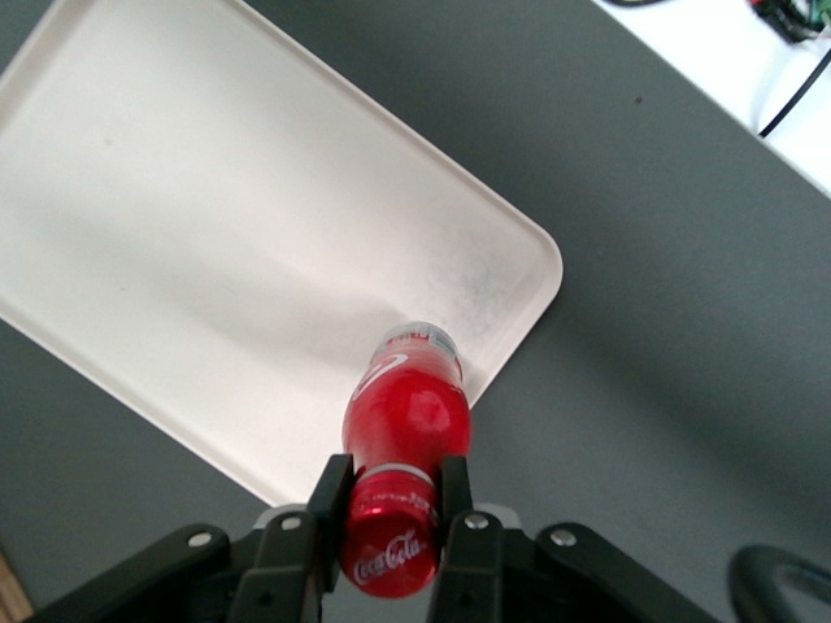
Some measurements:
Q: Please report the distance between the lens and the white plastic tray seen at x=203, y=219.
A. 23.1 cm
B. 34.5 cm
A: B. 34.5 cm
